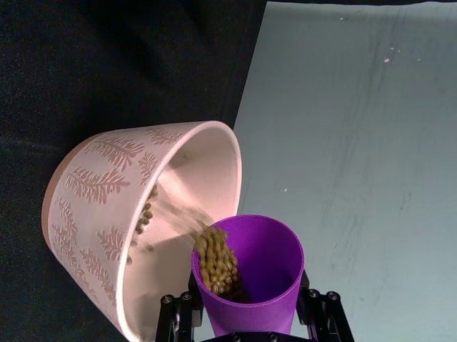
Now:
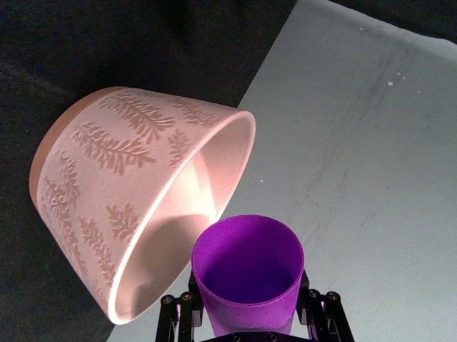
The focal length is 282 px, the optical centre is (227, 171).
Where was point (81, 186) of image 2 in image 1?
[77, 222]
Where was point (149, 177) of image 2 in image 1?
[126, 198]
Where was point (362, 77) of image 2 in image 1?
[356, 62]
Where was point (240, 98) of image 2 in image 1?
[234, 115]
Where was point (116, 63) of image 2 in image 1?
[95, 112]
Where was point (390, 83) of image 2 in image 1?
[386, 60]
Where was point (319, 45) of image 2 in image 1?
[305, 45]
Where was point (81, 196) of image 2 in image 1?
[78, 231]
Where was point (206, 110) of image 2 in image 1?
[173, 129]
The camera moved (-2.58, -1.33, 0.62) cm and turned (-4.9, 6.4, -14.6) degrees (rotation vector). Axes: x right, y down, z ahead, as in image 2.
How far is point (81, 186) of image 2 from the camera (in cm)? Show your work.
Match in image 1: (77, 222)
Lens distortion: small
Without the rotation = (77, 222) rotated by (4.9, -6.4, 14.6) degrees = (30, 154)
Disparity in x = 30 − 81 = -51 px
Pixels from centre = 30 − 227 = -197 px
Depth = (focal length × move right − pixels from centre × move ahead) ÷ disparity = (282 × (-2.58) − (-197) × 0.62) ÷ (-51) = (-727.56 − (-122.14)) ÷ (-51) = -605.42 ÷ (-51) = 11.9 cm
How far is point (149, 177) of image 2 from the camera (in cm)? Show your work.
Match in image 1: (126, 198)
Lens distortion: small
Without the rotation = (126, 198) rotated by (4.9, -6.4, 14.6) degrees = (89, 143)
Disparity in x = 89 − 149 = -60 px
Pixels from centre = 89 − 227 = -138 px
Depth = (focal length × move right − pixels from centre × move ahead) ÷ disparity = (282 × (-2.58) − (-138) × 0.62) ÷ (-60) = (-727.56 − (-85.56)) ÷ (-60) = -642 ÷ (-60) = 10.7 cm
